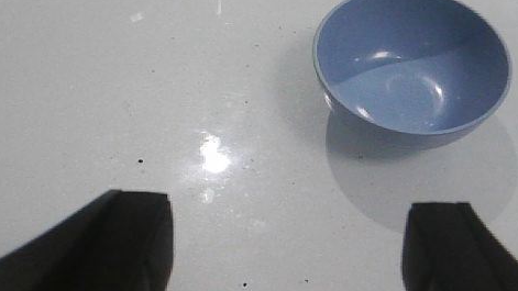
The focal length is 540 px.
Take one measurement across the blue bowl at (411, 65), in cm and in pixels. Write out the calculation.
Real size ~ 13.3 cm
Edges: (320, 26), (501, 101)
Size in the image = sqrt((501 - 320)**2 + (101 - 26)**2) = 196 px
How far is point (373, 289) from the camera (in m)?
0.329
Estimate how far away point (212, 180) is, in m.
0.372
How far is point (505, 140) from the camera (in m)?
0.394
